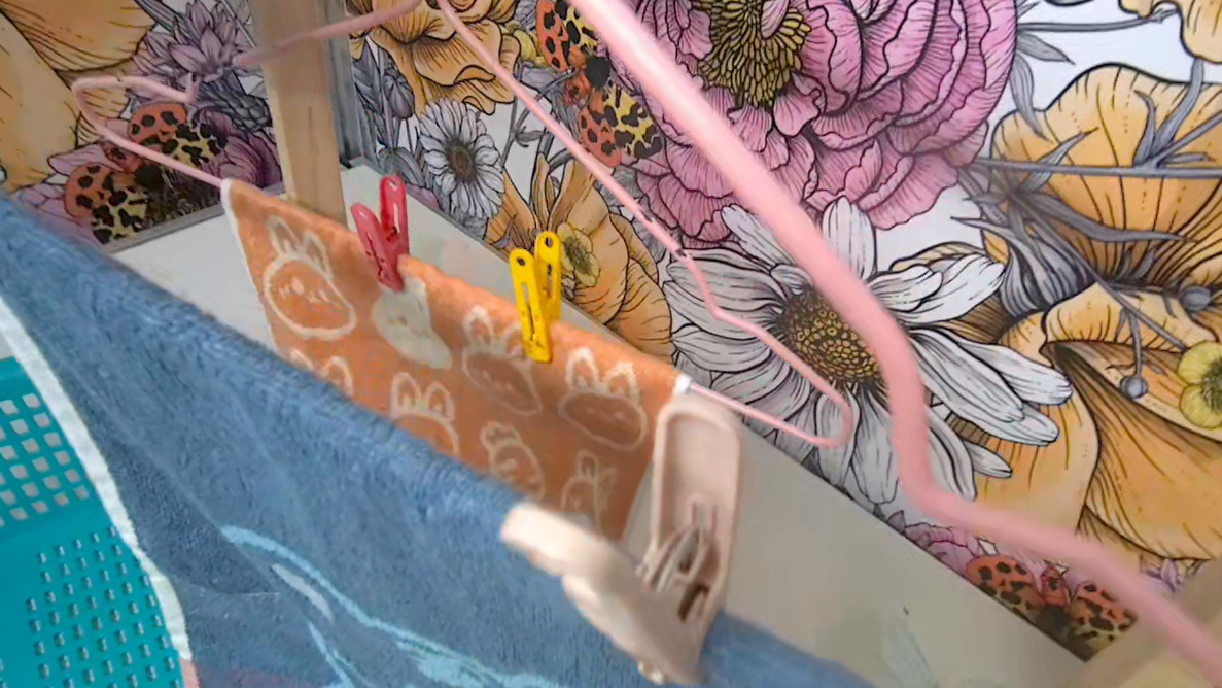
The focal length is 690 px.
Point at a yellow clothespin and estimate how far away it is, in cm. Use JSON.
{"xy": [535, 294], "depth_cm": 31.6}
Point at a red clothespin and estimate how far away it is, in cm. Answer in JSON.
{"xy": [381, 232], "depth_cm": 32.6}
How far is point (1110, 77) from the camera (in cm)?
38.1
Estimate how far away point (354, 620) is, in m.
0.176
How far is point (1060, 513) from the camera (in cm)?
52.3
